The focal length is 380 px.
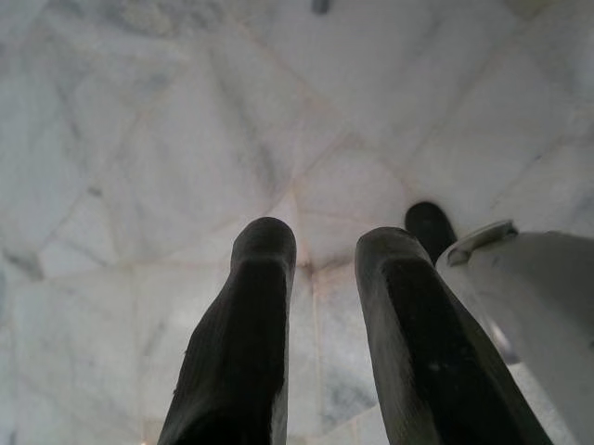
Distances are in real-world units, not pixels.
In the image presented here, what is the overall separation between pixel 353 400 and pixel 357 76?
54.7cm

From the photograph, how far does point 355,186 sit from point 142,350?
0.524m

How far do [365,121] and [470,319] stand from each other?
592mm

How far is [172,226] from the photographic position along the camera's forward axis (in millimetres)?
709

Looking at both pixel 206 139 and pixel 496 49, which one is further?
pixel 206 139

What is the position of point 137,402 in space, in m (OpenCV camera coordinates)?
(-0.327, 0.363, 0.758)

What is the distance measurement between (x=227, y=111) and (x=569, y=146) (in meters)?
0.547

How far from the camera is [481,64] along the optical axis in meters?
0.581

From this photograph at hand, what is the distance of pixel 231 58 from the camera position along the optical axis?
0.665 m

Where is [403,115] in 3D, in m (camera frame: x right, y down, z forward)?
(0.165, -0.172, 0.609)

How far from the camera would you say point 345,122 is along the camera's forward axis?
629 millimetres

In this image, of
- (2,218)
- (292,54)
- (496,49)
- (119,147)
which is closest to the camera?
(496,49)

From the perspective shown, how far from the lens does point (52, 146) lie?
77.8 cm

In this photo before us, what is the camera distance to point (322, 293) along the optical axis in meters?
0.656

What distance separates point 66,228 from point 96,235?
0.079 meters

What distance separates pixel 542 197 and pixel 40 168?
0.940 m

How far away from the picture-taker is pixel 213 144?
0.681 metres

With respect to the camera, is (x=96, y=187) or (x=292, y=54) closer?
(x=292, y=54)

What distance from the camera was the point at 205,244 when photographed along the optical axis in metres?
0.695

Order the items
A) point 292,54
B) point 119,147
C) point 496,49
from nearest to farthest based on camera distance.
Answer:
1. point 496,49
2. point 292,54
3. point 119,147

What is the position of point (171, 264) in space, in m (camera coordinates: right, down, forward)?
(-0.244, 0.080, 0.715)

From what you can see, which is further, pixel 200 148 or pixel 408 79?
pixel 200 148

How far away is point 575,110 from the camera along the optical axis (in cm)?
55.9
